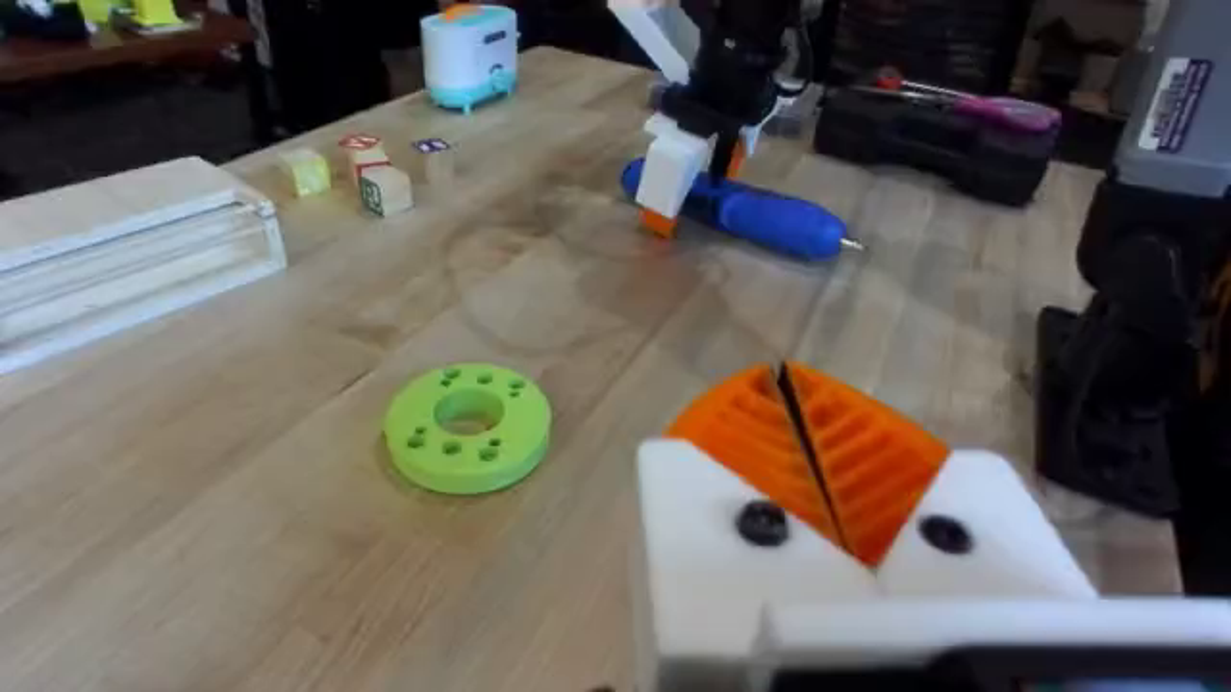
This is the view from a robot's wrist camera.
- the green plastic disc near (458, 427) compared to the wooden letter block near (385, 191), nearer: the green plastic disc
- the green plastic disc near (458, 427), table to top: 2.0 cm
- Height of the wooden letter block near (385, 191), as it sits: 3.1 cm
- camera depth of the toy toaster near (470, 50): 75.6 cm
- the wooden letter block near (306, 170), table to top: 3.0 cm
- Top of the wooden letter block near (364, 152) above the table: 3.1 cm
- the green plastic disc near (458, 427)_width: 8.5 cm
